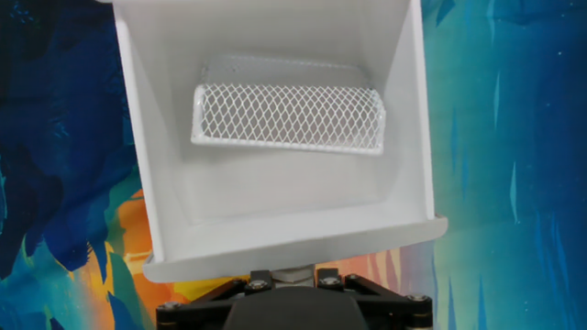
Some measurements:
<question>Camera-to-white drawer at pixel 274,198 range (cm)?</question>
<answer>30.8 centimetres</answer>
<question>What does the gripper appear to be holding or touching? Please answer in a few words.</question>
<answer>The front of the white drawer</answer>
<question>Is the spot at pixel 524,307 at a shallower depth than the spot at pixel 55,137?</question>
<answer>No</answer>
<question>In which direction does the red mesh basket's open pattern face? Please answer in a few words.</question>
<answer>The mesh basket is white, not red.</answer>
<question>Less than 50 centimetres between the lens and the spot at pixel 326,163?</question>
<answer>Yes</answer>
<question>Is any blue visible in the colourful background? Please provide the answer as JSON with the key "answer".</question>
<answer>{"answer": "yes"}</answer>
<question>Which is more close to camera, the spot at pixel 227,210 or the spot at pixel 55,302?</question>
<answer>The spot at pixel 227,210</answer>
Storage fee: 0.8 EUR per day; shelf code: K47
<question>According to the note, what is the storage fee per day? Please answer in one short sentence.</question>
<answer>The storage fee is 0.8 EUR per day.</answer>
